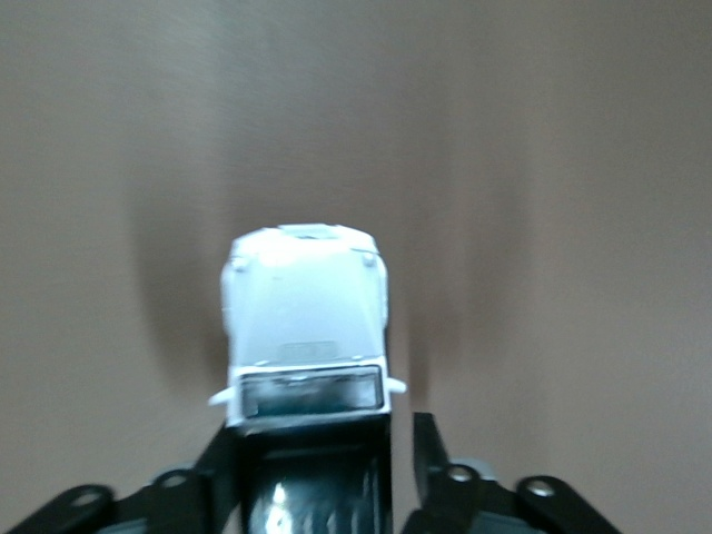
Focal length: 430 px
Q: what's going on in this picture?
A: a small white toy vehicle with a black roof or rear part sits between the black fingers of a gripper, against a plain greyish-brown background.
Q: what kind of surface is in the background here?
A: a plain, smooth greyish-brown surface
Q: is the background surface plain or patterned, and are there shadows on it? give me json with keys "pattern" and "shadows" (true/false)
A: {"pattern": "plain", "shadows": true}
Q: Which is the more faraway one, the spot at 501,76 or the jeep at 306,317?
A: spot at 501,76
